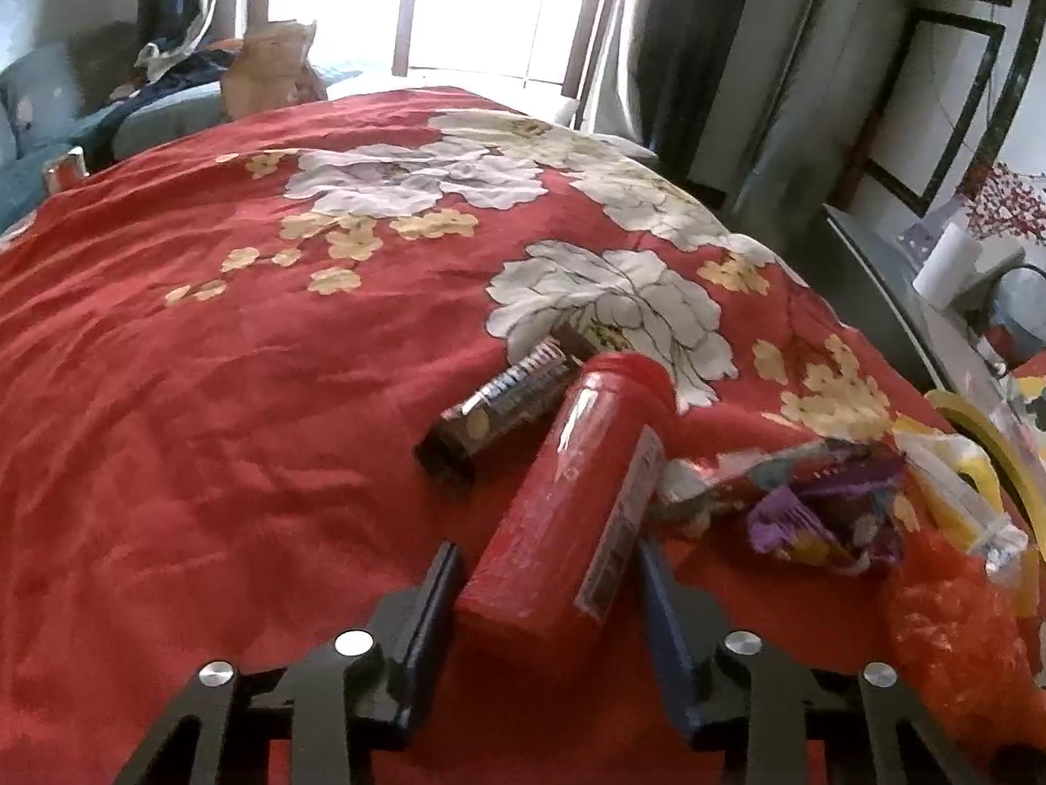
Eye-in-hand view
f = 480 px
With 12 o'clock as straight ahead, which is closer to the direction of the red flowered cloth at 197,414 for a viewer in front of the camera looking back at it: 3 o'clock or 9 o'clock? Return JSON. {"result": "3 o'clock"}
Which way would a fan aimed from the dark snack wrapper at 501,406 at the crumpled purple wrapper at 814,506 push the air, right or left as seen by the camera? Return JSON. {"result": "right"}
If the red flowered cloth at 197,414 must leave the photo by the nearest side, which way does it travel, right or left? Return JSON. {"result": "left"}
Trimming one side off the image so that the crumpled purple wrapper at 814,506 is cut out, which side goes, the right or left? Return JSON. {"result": "right"}
